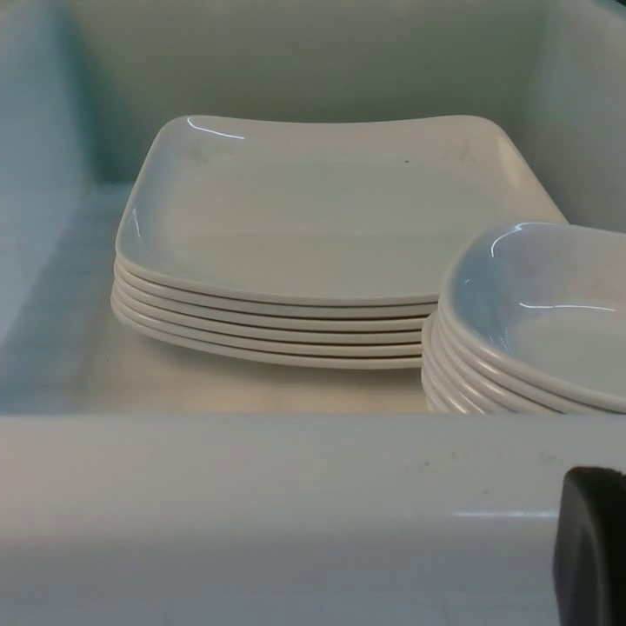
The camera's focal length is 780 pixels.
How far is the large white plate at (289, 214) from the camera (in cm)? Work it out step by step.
Real span ≈ 23.4 cm
Edges: (125, 211), (557, 210)
Apparent span = √((557 − 125)² + (211 − 210)²) = 432 px
Distance from the camera = focal length × real span ÷ apparent span = 780 × 23.4 ÷ 432 = 42.2 cm
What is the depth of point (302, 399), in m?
0.371
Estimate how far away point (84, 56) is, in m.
0.533
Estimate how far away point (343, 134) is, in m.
0.543
